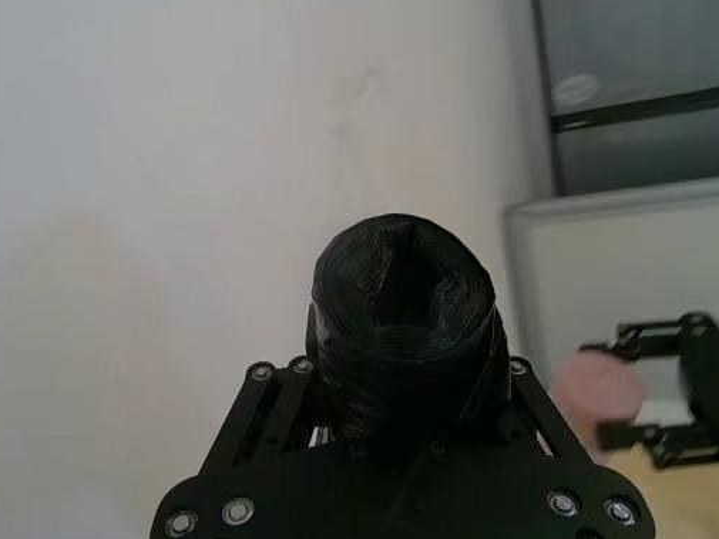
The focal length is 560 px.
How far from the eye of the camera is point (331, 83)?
416 millimetres

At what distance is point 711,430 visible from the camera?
0.278 metres

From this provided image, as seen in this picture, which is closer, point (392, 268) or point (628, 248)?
point (392, 268)

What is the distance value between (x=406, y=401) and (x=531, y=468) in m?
0.029

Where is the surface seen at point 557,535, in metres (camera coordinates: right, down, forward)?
(0.036, 0.048, 0.100)

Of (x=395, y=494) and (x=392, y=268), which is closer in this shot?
(x=395, y=494)

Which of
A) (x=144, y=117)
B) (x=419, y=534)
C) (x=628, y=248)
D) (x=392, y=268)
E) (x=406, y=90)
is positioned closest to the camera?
(x=419, y=534)

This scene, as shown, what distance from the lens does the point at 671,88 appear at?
1.053m

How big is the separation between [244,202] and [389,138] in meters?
0.225

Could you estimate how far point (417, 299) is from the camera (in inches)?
5.67

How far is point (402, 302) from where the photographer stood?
144mm

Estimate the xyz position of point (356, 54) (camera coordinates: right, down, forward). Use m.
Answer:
(-0.002, -0.176, 0.456)

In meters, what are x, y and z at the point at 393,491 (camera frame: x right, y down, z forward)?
(0.007, 0.044, 0.110)

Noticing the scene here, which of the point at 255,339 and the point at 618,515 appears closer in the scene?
the point at 618,515

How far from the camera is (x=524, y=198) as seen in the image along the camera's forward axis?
0.961m

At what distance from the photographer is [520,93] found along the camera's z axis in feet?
3.141

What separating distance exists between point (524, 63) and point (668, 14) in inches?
11.16

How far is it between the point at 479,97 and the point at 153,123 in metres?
0.574

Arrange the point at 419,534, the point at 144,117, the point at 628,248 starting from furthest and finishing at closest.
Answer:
the point at 628,248 → the point at 144,117 → the point at 419,534

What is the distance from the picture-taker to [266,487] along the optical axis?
112 millimetres

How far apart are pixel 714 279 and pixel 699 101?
426mm

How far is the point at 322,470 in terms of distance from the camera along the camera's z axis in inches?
4.54
